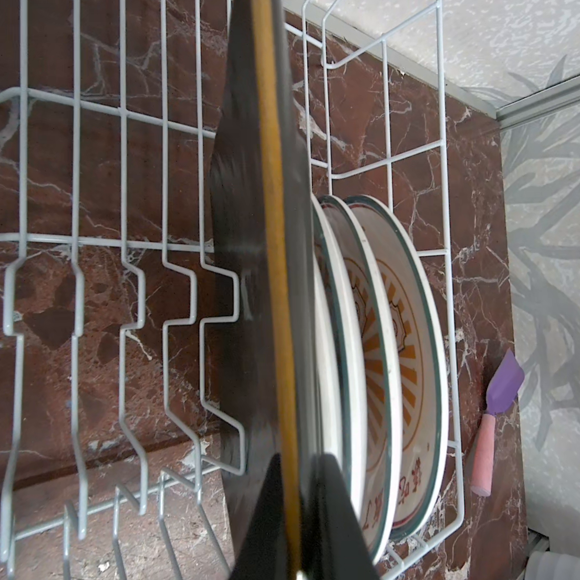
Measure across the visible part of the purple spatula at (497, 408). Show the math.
Real span ≈ 19.9 cm
Opposite edges: (473, 492), (514, 355)
Apparent span = √((514 − 473)² + (492 − 355)²) = 143 px
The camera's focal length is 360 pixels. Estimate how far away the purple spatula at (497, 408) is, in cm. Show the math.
Distance from the camera = focal length × real span ÷ apparent span = 360 × 19.9 ÷ 143 = 50.1 cm
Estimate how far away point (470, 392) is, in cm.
51.4
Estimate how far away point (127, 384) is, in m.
0.24
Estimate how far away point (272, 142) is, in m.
0.07
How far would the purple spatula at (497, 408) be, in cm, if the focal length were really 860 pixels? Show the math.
Distance from the camera = focal length × real span ÷ apparent span = 860 × 19.9 ÷ 143 = 119.7 cm
